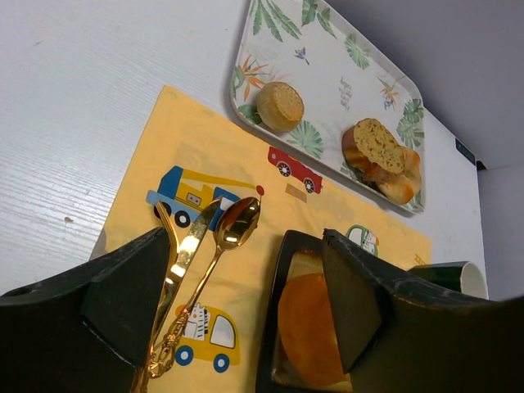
If an object at the centre and the green mug at (x=463, y=277) were listed from left to right, would the green mug at (x=463, y=277) be listed before or after the centre object?

after

After rotating the image a quarter turn to the left, would the green mug at (x=463, y=277) sit below or above the bread at (x=279, y=102)?

above

Suppose the image is mirrored top-to-bottom; is the green mug at (x=463, y=277) then positioned higher in it than the bread at (x=279, y=102)?

yes

